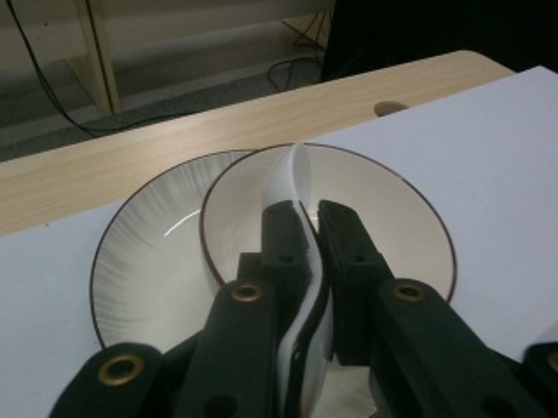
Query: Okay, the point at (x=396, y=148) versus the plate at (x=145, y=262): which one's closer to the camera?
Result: plate at (x=145, y=262)
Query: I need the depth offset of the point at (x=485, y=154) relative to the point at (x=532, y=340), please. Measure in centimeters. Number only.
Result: 12.4
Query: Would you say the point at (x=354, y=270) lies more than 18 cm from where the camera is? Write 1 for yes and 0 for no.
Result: 0
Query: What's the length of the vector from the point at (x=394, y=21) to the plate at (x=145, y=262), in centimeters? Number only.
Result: 133.2
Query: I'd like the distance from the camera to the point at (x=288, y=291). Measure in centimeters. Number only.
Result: 8.0
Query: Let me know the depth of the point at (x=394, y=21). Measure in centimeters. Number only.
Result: 127.4
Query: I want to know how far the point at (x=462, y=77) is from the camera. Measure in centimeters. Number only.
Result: 50.6
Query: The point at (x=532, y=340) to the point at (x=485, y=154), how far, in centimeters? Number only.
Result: 18.4
